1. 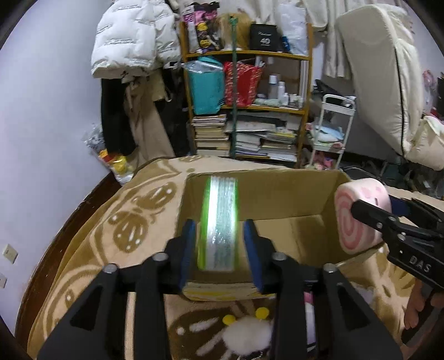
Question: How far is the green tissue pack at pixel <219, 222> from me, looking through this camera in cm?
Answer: About 11.8 centimeters from the camera.

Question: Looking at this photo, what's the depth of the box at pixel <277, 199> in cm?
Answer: About 25.9 centimeters from the camera.

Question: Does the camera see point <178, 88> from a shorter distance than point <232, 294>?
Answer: no

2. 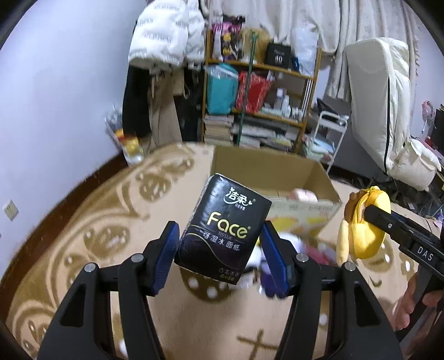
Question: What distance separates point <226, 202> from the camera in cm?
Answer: 10.3 centimeters.

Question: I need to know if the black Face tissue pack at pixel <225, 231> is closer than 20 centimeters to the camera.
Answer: yes

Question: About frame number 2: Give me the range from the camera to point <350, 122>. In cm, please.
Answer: Its depth is about 102.3 centimeters.

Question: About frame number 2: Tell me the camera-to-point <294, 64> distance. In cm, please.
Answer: Depth: 80.4 centimeters.

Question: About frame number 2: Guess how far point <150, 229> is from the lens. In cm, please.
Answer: Looks like 30.5 centimeters.

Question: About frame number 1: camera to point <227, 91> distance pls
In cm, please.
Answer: That's 84.0 centimeters.

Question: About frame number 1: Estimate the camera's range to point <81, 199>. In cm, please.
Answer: It's roughly 83.6 centimeters from the lens.

